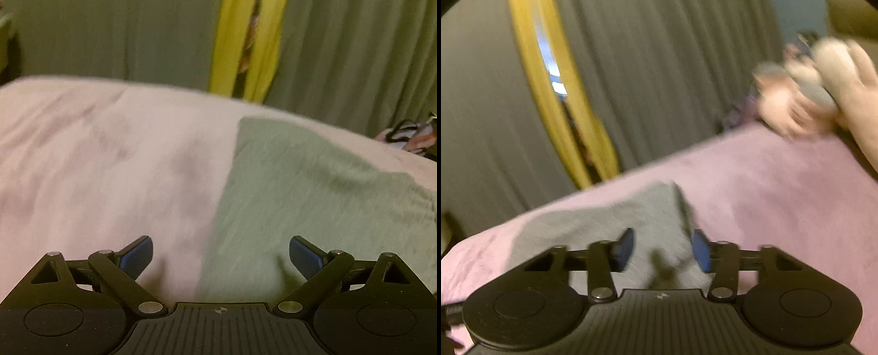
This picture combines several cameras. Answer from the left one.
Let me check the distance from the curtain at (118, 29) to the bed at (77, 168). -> It's about 960 millimetres.
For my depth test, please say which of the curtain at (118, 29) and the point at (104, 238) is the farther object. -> The curtain at (118, 29), I'd say.
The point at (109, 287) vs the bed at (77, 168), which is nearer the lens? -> The point at (109, 287) sits closer.
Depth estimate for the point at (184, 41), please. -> Looks like 946 millimetres.
